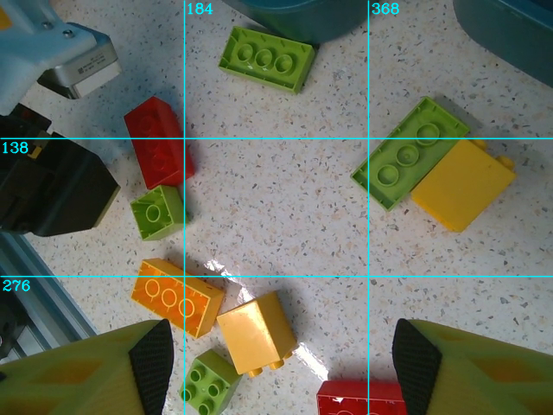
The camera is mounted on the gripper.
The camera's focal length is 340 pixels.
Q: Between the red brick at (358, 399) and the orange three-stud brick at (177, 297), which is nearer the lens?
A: the red brick
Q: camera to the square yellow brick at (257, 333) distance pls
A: 20.5cm
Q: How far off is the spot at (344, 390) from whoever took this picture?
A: 20.1cm
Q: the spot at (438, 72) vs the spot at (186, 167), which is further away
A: the spot at (186, 167)
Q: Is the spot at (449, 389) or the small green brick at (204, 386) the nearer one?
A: the spot at (449, 389)
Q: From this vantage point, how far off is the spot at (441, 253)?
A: 19.9cm
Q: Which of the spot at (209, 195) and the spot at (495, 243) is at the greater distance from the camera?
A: the spot at (209, 195)
